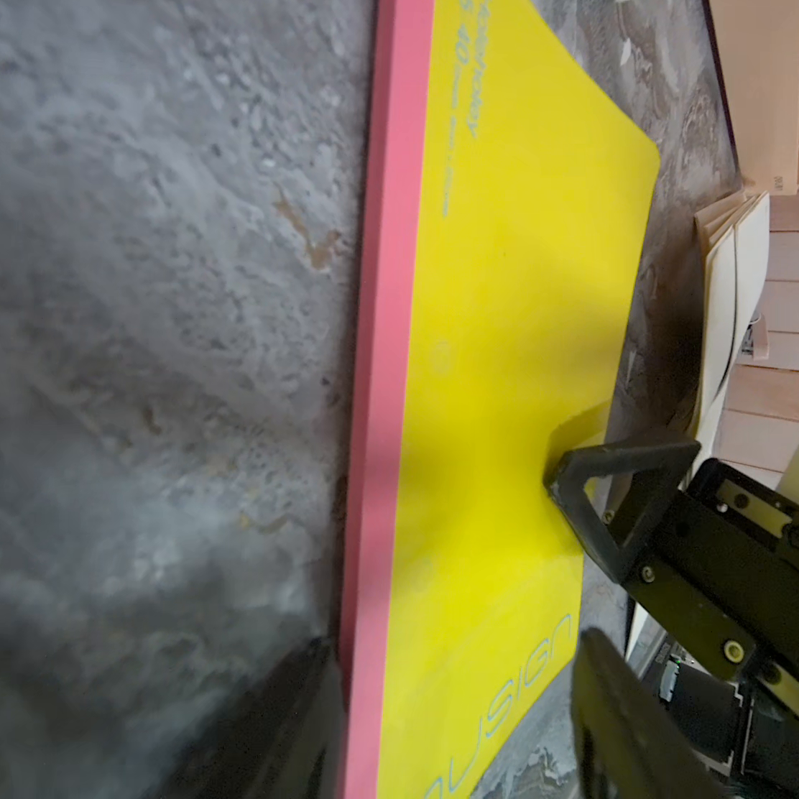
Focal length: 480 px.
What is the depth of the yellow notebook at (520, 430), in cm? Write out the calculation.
Real span ~ 21.7 cm
Opposite edges: (496, 751), (550, 30)
Apparent span = sqrt((550 - 496)**2 + (751 - 30)**2) = 723 px
Depth = focal length * real span / apparent span = 480 * 21.7 / 723 = 14.4 cm
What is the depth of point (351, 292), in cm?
9.2
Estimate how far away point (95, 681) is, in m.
0.065
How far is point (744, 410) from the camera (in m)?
0.723
